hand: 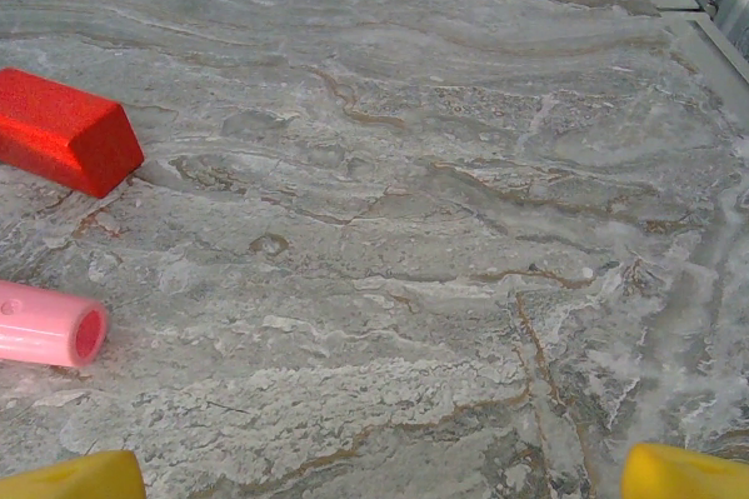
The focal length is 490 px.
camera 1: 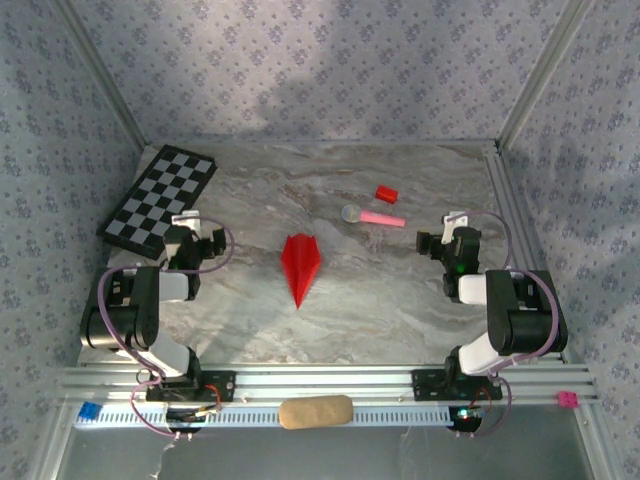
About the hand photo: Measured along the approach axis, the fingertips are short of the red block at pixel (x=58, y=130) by 12.2 cm.
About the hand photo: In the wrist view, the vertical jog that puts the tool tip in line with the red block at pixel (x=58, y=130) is 4.7 cm up.
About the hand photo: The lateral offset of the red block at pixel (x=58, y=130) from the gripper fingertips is 12.2 cm to the left.
